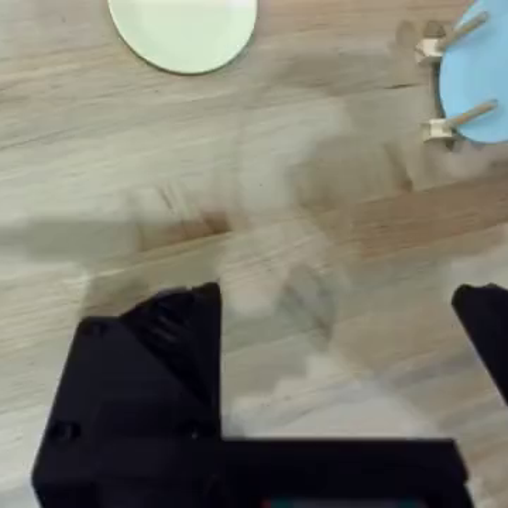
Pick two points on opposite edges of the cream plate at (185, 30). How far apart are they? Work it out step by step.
True size ≈ 10.0 cm
Edge pixels: (120, 37), (250, 37)
Apparent size = 250 − 120 = 130 px
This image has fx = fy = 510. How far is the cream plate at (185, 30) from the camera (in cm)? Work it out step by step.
Distance = focal length × true size / apparent size = 510 × 10.0 / 130 = 39.2 cm
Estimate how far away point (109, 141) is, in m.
0.383
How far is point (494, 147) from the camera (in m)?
0.459
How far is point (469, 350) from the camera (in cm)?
44.6
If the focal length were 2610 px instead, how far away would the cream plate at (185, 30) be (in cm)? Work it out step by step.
Distance = focal length × true size / apparent size = 2610 × 10.0 / 130 = 200.8 cm
